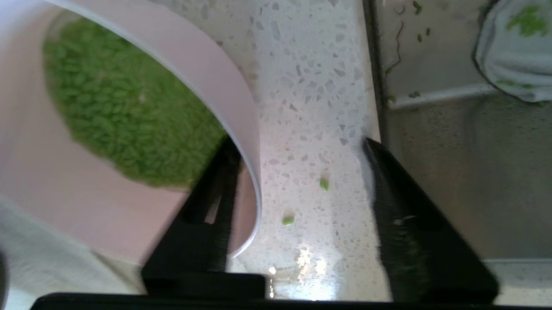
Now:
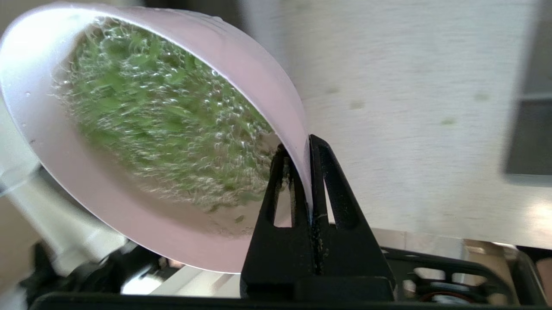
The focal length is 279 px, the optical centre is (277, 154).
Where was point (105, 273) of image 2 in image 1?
out of view
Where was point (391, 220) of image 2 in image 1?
out of view
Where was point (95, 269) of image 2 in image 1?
out of view
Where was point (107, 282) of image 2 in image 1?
out of view
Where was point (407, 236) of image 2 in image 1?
out of view
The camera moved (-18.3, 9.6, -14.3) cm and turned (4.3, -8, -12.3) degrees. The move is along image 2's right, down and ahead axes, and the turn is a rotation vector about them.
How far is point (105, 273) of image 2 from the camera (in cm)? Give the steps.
In image 1: out of view, so can't triangulate
Depth ≈ 57.5 cm
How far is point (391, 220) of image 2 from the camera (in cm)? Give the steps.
In image 1: out of view, so can't triangulate
Depth ≈ 39.7 cm
